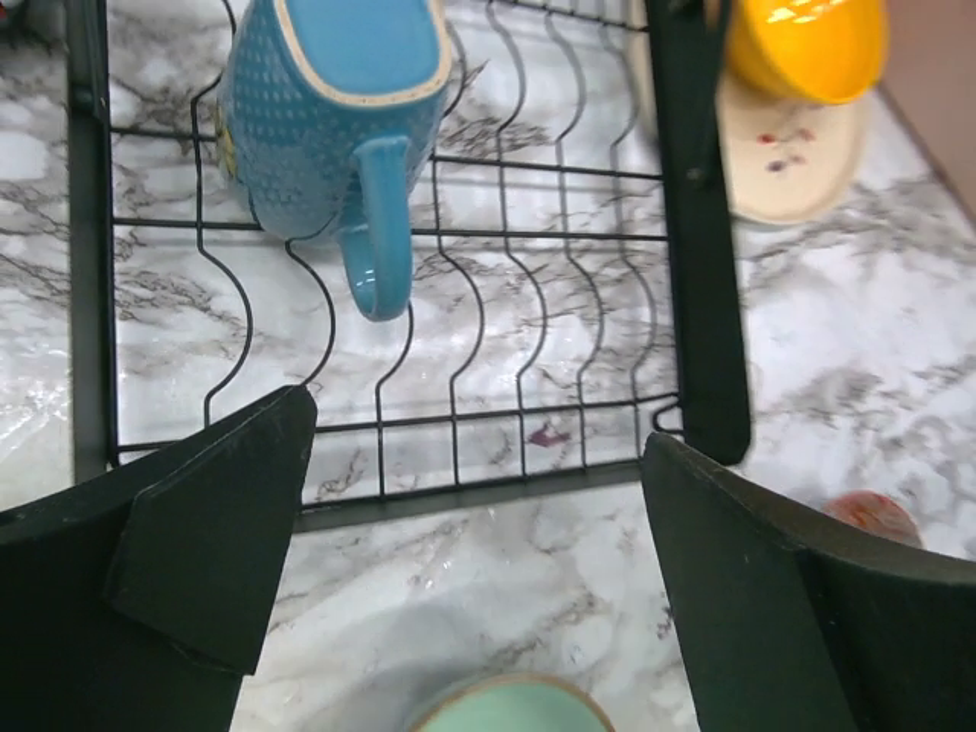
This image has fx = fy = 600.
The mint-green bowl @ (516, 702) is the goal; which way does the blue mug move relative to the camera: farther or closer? farther
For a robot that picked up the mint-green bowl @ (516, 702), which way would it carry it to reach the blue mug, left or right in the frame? left
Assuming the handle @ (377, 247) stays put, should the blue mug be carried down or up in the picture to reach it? down
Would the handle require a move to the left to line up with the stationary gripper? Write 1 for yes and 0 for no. 0
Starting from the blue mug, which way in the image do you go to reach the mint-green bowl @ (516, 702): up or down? down
